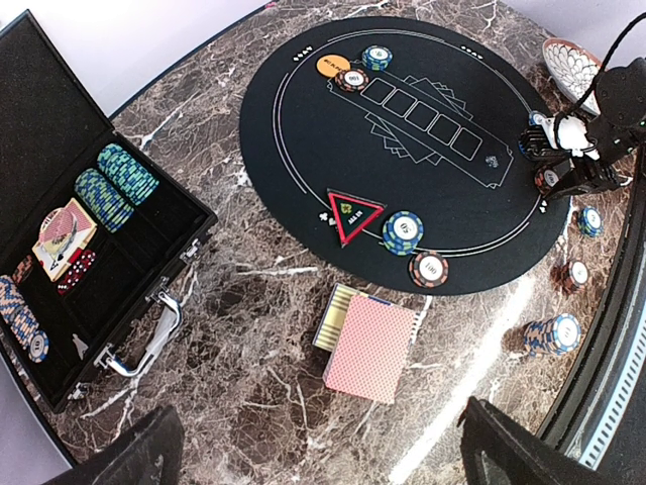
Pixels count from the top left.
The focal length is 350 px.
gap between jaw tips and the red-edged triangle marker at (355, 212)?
I estimate 30.3 centimeters.

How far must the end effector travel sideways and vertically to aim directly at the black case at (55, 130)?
Move 32.5 centimeters to the left and 8.1 centimeters up.

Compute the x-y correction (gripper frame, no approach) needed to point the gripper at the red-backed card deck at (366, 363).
Aligning the claw with the red-backed card deck at (366, 363) in the gripper's frame takes 4.4 centimeters to the right and 13.2 centimeters down.

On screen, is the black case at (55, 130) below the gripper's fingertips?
No.

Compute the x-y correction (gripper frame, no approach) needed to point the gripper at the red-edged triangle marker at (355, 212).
In gripper coordinates, pointing the fingers straight at the red-edged triangle marker at (355, 212) calls for a shift of 4.2 centimeters to the right and 3.6 centimeters down.

